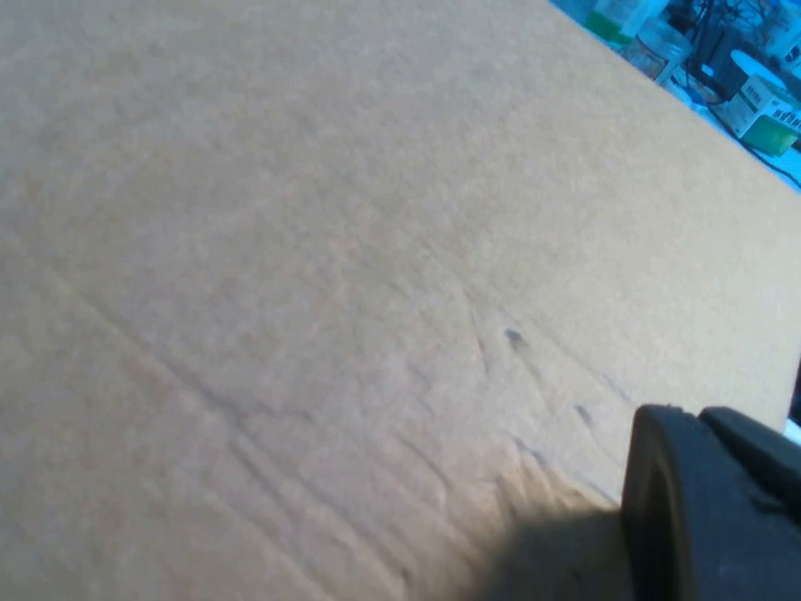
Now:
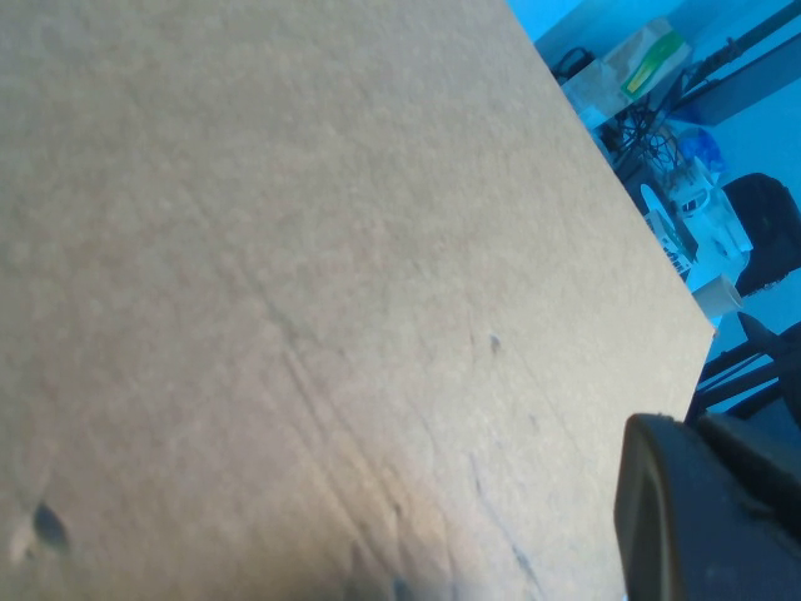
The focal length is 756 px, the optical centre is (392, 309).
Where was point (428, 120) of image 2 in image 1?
[391, 119]
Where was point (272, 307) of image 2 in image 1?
[209, 394]
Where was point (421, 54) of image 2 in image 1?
[372, 52]
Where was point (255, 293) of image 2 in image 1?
[186, 386]
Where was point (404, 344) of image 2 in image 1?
[390, 379]
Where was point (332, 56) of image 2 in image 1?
[258, 96]
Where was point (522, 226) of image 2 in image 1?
[534, 191]
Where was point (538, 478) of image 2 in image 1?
[598, 477]
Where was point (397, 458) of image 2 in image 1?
[396, 514]
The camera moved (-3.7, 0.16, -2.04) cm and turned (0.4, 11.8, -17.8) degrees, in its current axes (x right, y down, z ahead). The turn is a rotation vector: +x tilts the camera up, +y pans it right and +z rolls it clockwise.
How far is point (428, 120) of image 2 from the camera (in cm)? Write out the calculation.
In image 1: (391, 119)
Lens distortion: small
With the camera's turn undone = (391, 119) rotated by (-0.4, -11.8, 17.8) degrees = (295, 107)
Disparity in x = 295 - 428 = -133 px
Pixels from centre = 295 - 392 = -97 px
Depth = (focal length * move right - pixels from centre * move ahead) / disparity = (756 * (-3.7) - (-97) * (-2.04)) / (-133) = (-2797.2 - 197.88) / (-133) = -2995.08 / (-133) = 22.5 cm
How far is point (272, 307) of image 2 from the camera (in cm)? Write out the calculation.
In image 1: (209, 394)
Lens distortion: small
With the camera's turn undone = (209, 394) rotated by (-0.4, -11.8, 17.8) degrees = (15, 316)
Disparity in x = 15 - 272 = -257 px
Pixels from centre = 15 - 392 = -377 px
Depth = (focal length * move right - pixels from centre * move ahead) / disparity = (756 * (-3.7) - (-377) * (-2.04)) / (-257) = (-2797.2 - 769.08) / (-257) = -3566.28 / (-257) = 13.9 cm
